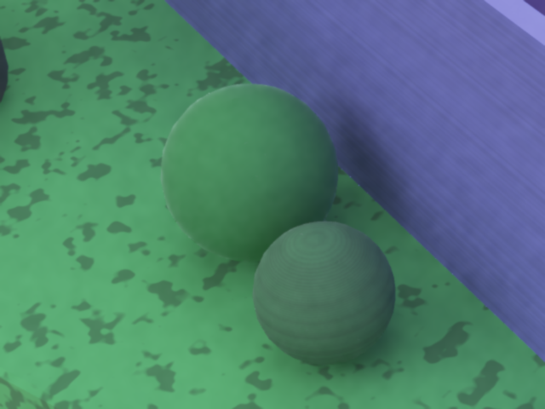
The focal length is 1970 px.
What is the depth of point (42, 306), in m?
0.638
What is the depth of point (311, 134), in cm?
61.3
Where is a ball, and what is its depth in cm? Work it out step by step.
Position in the image: (324, 292)
Edge pixels: (292, 356), (355, 229)
Apparent size = sqrt((355 - 292)^2 + (356 - 229)^2) = 142 px
Actual size: about 4.2 cm
Distance = focal length * actual size / apparent size = 1970 * 4.2 / 142 = 58.3 cm
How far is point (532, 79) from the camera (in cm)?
51.6
